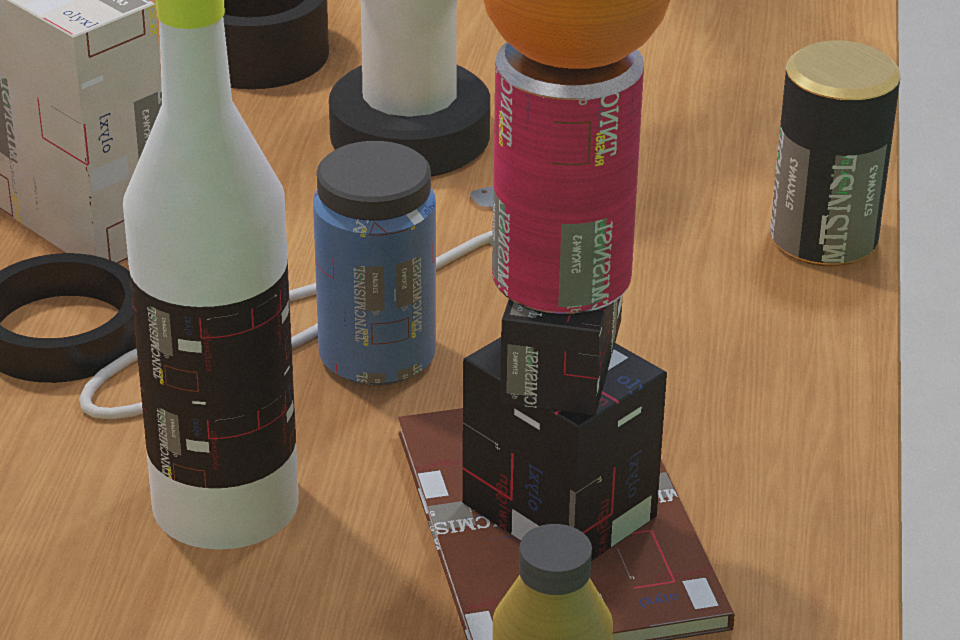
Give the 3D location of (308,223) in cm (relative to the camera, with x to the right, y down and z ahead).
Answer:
(-10.6, -5.9, 139.7)

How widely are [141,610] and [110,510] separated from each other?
3.13 inches

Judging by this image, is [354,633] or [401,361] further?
[401,361]

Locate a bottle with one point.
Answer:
(211,301)

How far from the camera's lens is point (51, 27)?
4.167 feet

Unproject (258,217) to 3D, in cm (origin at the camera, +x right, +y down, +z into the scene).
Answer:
(-10.3, -4.7, 105.2)

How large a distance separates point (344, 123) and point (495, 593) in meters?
0.428

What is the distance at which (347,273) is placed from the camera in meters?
1.216

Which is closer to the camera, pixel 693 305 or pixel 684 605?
pixel 684 605

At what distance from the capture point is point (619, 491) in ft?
3.667

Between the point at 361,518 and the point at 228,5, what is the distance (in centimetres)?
53.9

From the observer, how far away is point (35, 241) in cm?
137.8

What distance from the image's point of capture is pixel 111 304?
4.342ft

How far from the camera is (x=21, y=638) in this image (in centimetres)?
109.5

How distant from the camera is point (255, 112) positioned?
150.7 cm

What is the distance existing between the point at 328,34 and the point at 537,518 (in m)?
0.579

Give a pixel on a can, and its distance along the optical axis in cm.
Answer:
[565,181], 100.5 cm

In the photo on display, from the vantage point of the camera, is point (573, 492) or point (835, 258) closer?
point (573, 492)

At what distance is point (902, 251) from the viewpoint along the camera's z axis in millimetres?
2694
